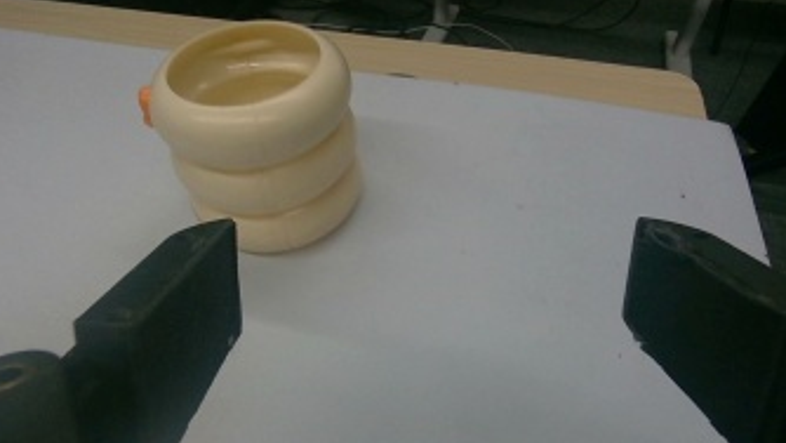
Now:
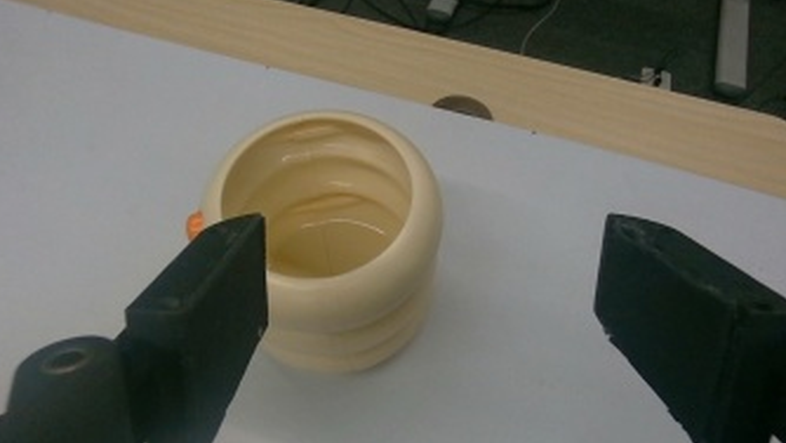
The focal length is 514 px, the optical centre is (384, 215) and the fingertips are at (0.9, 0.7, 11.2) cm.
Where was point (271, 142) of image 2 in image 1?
[213, 55]
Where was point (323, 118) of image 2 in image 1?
[257, 28]
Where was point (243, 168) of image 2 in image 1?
[187, 71]
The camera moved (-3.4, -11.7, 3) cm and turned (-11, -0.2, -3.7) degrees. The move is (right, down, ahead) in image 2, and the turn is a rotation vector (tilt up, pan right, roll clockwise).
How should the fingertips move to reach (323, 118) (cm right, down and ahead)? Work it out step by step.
Match in image 1: (257, 28)
Lens distortion: small
Without the rotation = (257, 28) rotated by (11, 0.2, 3.7) degrees = (263, -102)
Parallax in y = -102 - 118 = -220 px
Pixels from centre = -102 - 215 = -317 px
Depth = (focal length * move down - pixels from centre * move ahead) / parallax = (514 * (-11.7) - (-317) * 3) / (-220) = (-6013.8 - (-951)) / (-220) = -5062.8 / (-220) = 23.0 cm
Right of the camera = (x - centre x) * depth / focal length = (323 - 384) * 23.0 / 514 = -2.7 cm
Down from the camera = (y - centre y) * depth / focal length = (118 - 215) * 23.0 / 514 = -4.3 cm
From the fingertips = (right, down, depth) - fingertips = (-2.7, -4.3, 23.0) - (0.9, 0.7, 11.2) = (-3.6, -5.0, 11.8) cm
Between the fingers? no
